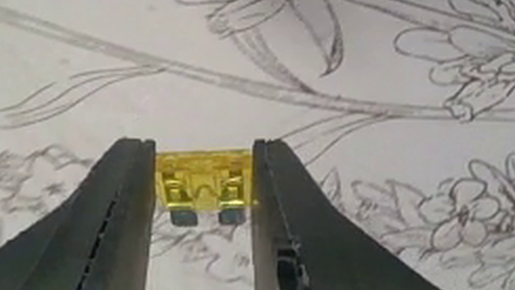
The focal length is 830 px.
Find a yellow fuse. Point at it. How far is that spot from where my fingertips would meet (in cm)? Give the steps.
Where the fingertips would meet: pixel (178, 160), depth ~ 14.9 cm
Yellow fuse: pixel (211, 179), depth ~ 15.0 cm
Ahead = object depth - fingertip depth = 15.0 - 14.9 = 0.1 cm
Right of the fingertips ~ 0.6 cm
Down from the fingertips ~ 0.4 cm
Straight-line distance = sqrt(ahead**2 + right**2 + down**2) = sqrt(0.1**2 + 0.6**2 + 0.4**2) = 0.7 cm
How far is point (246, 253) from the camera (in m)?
0.215
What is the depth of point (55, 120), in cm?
20.0
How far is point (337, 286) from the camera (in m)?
0.083
